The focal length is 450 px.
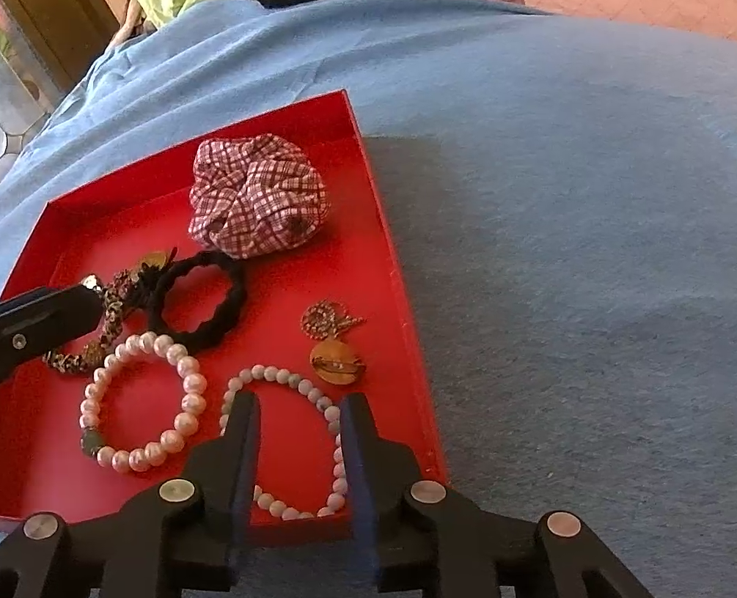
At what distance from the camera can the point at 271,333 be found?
0.642ft

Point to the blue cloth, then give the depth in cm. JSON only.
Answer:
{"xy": [635, 259], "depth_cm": 17.4}

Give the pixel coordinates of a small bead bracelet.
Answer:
(265, 371)

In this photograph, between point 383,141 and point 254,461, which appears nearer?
point 254,461

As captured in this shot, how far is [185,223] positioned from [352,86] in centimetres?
17.7

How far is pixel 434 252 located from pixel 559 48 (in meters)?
0.249

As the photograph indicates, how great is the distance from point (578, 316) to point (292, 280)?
130mm

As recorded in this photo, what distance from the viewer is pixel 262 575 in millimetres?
131

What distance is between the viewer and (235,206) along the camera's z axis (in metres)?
0.210

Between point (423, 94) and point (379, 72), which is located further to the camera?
point (379, 72)

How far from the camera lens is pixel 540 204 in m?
0.208

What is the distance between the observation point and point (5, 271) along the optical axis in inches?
11.80

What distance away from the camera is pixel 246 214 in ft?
0.691

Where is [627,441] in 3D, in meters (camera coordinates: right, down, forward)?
(0.092, 0.049, 0.132)

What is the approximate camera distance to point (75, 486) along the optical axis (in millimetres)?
161

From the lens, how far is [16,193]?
36.9 cm

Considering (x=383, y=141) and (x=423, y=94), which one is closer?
(x=383, y=141)

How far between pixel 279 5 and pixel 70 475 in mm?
566

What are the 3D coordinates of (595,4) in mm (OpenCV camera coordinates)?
(254, -301, 356)
